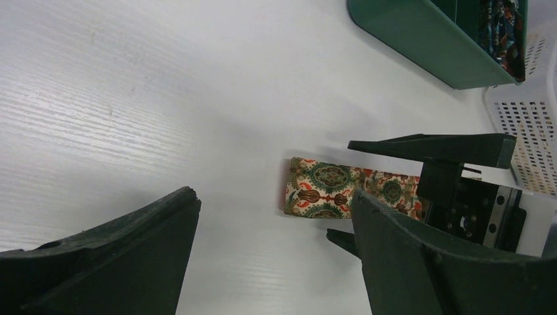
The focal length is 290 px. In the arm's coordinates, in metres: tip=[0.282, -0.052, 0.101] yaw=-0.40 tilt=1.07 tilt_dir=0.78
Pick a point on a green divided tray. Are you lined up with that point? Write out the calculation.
Green divided tray: pixel (426, 27)
Spot straight below the gripper: (210, 186)
Offset right in the image ≈ 0.213 m
Offset up in the image ≈ 0.168 m
Image right, in the arm's axes = (cos(yaw), sin(yaw)) = (cos(-0.40), sin(-0.40)) = (0.921, -0.389)
Image up, in the arm's axes = (-sin(yaw), cos(yaw)) = (0.389, 0.921)
Move = offset right × image right + offset up × image up = 0.213 × (0.921, -0.389) + 0.168 × (0.389, 0.921) = (0.262, 0.072) m
Target = tip + move = (0.282, -0.052) + (0.262, 0.072) = (0.544, 0.020) m
Distance to move = √(0.262² + 0.072²) = 0.272 m
Lined up (within 0.02 m)? 0.272 ≥ 0.02, so no
